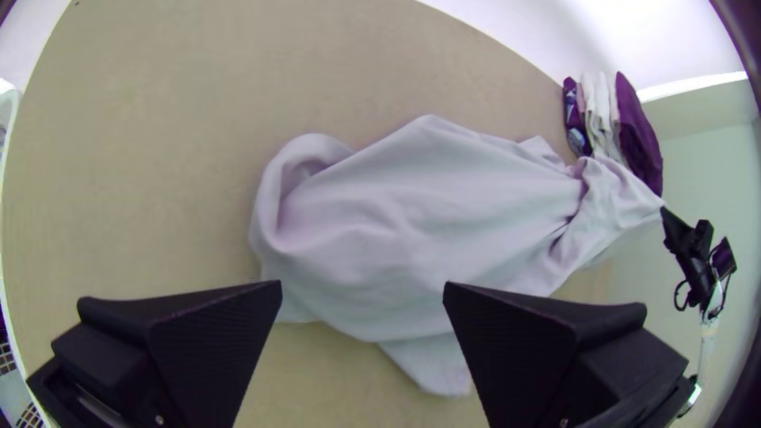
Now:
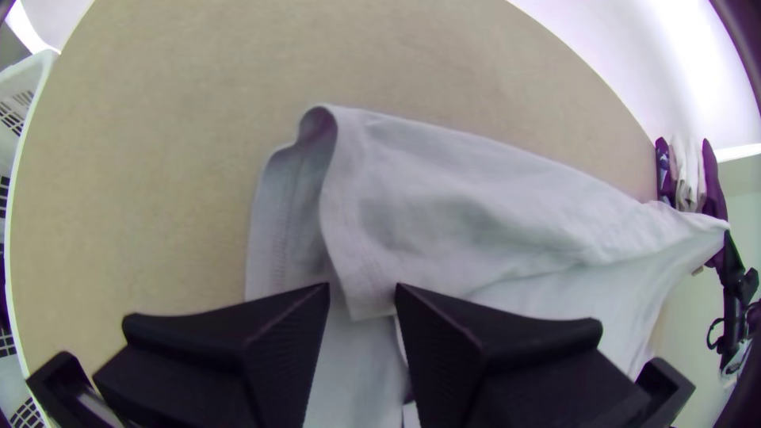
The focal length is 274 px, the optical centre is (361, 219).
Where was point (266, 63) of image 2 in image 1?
[151, 78]
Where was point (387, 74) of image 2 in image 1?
[223, 66]
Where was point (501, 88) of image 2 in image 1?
[321, 53]
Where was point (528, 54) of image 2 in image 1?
[361, 20]
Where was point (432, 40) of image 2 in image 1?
[262, 33]
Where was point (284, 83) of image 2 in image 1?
[161, 88]
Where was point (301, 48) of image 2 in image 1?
[171, 63]
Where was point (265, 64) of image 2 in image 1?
[150, 78]
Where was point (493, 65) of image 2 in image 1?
[316, 38]
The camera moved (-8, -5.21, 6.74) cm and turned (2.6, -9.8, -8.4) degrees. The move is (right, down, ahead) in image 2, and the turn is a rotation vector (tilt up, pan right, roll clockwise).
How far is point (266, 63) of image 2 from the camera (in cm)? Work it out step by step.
Match in image 1: (151, 78)
Lens distortion: too large to triangulate
Depth by eye ≈ 12.4 cm
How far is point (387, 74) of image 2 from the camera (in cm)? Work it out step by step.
Match in image 1: (223, 66)
Lens distortion: too large to triangulate
Depth by eye ≈ 14.2 cm
